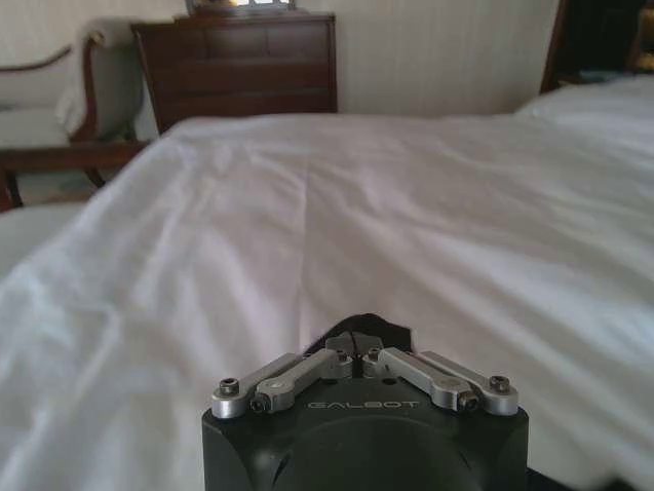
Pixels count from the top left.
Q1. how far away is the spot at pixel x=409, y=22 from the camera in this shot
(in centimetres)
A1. Roughly 276.6 centimetres from the viewpoint.

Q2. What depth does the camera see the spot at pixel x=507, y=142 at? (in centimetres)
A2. It's roughly 92.0 centimetres from the lens.

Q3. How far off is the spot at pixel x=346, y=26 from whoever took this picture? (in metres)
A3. It's 2.760 metres away.

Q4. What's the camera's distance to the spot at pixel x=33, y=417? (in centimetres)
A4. 31.6 centimetres or so.

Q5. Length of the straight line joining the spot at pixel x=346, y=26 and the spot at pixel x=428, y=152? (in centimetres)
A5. About 232.3 centimetres, straight-line.

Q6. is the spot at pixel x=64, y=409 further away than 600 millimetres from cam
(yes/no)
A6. no

